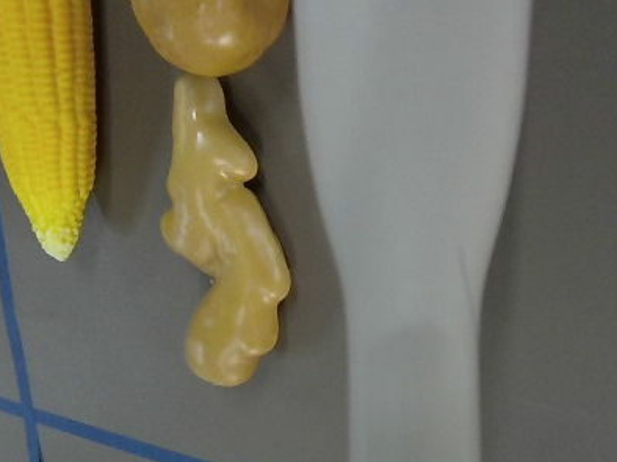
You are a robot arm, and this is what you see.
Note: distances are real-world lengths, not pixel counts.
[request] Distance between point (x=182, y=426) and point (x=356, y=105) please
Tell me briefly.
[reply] roughly 26.6 centimetres
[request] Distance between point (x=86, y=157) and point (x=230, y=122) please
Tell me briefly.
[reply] roughly 7.2 centimetres
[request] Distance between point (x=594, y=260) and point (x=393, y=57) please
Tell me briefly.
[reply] roughly 13.7 centimetres
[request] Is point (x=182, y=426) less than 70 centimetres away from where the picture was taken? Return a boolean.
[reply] True
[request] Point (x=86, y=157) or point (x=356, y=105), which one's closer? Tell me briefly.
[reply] Point (x=356, y=105), by the look of it.
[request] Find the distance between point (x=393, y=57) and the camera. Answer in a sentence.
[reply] It's about 15.1 centimetres away.
